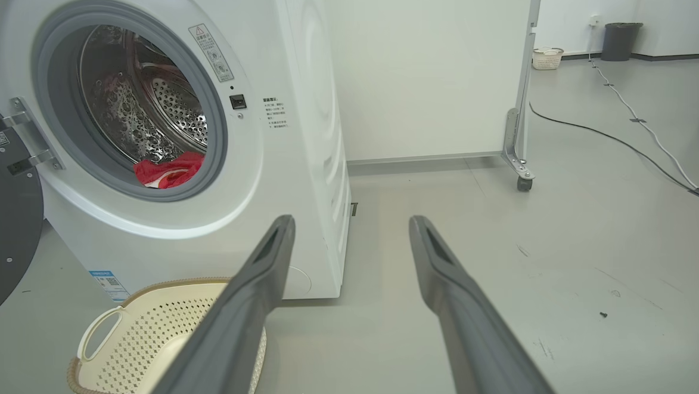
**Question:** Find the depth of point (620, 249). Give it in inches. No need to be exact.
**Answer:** 28 inches.

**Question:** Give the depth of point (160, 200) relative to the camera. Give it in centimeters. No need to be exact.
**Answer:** 56 centimeters.

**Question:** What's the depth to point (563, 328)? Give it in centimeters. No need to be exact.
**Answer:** 57 centimeters.

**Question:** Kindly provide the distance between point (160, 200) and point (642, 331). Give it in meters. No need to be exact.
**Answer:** 0.95 meters.

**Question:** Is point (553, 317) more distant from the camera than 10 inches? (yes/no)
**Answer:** Yes.

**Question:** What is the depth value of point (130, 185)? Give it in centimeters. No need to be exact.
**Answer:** 55 centimeters.

